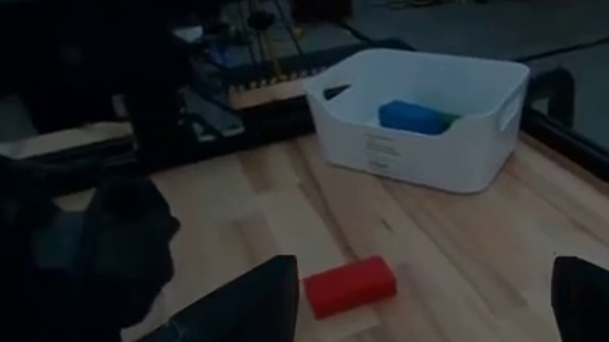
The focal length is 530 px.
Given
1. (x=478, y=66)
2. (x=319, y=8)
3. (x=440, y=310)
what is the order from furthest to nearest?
(x=319, y=8) → (x=478, y=66) → (x=440, y=310)

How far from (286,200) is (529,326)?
0.25 meters

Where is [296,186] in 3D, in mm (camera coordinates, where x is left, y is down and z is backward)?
(6, 15, -516)

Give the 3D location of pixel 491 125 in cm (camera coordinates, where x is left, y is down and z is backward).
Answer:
(-15.7, -3.9, -42.4)

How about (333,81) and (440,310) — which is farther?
(333,81)

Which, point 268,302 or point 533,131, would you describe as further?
point 533,131

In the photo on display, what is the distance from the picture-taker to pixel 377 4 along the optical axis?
447.6 cm

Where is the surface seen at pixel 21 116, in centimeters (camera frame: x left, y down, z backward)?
(44.0, -8.4, -89.5)

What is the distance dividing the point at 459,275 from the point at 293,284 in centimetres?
30.2

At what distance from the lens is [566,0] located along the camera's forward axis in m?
4.01

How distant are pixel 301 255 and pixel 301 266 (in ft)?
0.04

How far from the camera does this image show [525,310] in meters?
0.33

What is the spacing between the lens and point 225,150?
596 mm

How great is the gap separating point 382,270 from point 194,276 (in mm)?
150

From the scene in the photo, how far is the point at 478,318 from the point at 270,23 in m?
0.99

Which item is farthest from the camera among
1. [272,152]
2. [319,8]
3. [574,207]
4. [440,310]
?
[319,8]

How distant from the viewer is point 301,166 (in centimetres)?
55.1

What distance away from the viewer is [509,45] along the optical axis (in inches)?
128.55

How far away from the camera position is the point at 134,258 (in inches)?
10.42

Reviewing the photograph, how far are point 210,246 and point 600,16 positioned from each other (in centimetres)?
402.1

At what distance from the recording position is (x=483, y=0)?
14.062ft

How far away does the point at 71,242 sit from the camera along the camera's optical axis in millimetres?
262

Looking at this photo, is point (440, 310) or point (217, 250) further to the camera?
point (217, 250)
